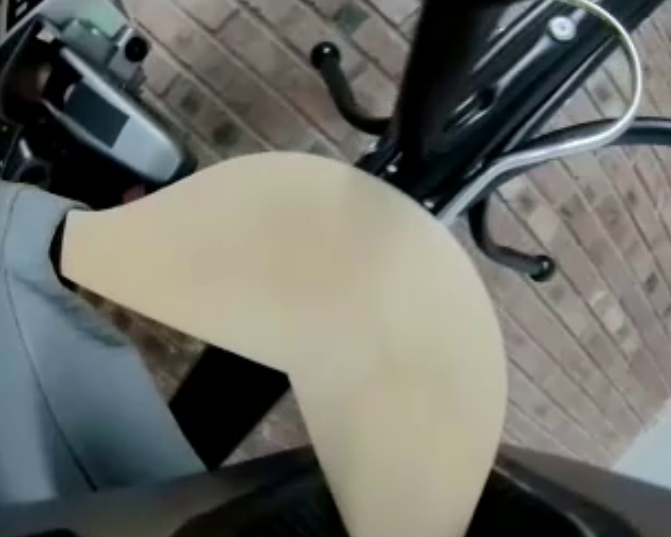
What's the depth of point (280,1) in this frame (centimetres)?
42.5 centimetres.
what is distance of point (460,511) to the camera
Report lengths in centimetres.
6.8 centimetres.
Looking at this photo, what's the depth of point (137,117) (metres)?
0.171 metres.
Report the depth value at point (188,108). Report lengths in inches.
18.5 inches.
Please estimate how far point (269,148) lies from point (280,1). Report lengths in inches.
8.8 inches.
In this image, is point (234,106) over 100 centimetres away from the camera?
No.
